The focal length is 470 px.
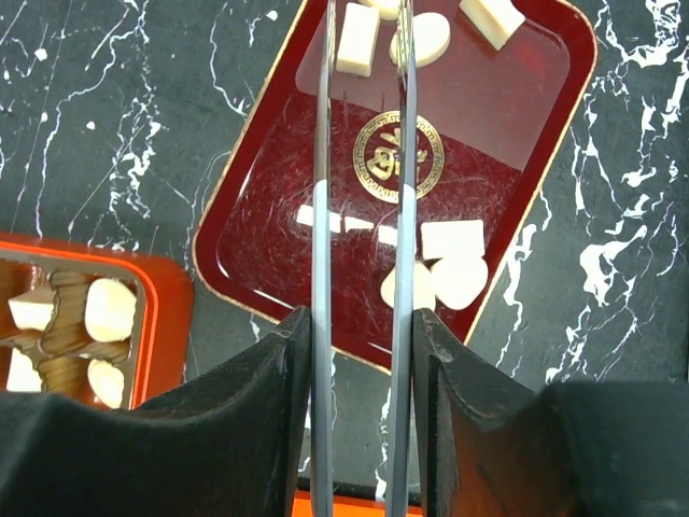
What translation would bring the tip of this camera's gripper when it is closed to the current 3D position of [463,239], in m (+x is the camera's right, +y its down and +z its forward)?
(0.064, -0.030, 0.117)

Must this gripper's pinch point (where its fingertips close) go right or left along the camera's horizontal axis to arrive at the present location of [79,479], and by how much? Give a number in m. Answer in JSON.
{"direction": "left", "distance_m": 0.028}

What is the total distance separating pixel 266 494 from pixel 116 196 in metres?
0.251

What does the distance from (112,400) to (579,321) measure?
0.915 feet

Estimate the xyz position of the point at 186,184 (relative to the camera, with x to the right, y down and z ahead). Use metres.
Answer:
(-0.094, -0.044, 0.289)

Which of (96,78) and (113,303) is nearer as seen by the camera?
(113,303)

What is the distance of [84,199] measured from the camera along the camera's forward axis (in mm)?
291

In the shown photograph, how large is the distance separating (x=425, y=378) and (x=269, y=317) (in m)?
0.180

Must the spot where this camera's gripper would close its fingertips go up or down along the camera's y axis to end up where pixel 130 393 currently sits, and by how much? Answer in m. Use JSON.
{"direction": "down", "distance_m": 0.045}

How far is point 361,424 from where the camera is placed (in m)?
0.292

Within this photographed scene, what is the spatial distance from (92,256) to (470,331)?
203 mm

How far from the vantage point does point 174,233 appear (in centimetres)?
29.0

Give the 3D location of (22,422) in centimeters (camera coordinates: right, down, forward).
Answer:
(-2.3, 1.2, 3.5)

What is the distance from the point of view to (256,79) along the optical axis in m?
0.286

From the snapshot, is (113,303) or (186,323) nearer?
(113,303)

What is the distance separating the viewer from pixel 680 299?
0.283 meters

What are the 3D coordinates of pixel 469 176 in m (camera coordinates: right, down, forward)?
(0.078, -0.051, 0.282)

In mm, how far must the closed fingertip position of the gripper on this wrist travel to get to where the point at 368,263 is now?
138

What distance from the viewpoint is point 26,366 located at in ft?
0.849

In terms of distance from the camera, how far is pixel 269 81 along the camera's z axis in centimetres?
26.8

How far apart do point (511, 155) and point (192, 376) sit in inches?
9.41

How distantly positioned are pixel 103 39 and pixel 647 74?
334 millimetres

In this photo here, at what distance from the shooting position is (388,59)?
0.920ft

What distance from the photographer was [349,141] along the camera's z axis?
28.3 centimetres

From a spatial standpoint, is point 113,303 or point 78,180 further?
point 78,180
